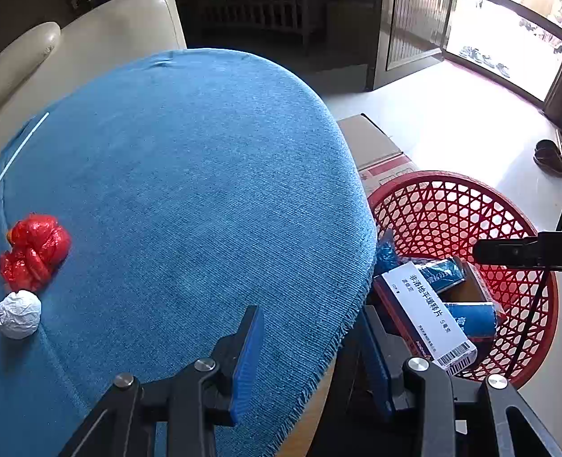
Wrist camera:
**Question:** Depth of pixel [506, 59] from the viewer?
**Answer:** Looks like 58.3 inches.

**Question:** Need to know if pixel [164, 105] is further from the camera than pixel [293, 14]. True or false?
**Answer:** false

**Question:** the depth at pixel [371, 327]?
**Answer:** Maybe 3.9 inches.

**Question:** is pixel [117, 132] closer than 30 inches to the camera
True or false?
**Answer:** true

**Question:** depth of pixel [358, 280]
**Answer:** Depth: 6.3 inches.

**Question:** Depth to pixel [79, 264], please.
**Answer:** Approximately 7.7 inches.

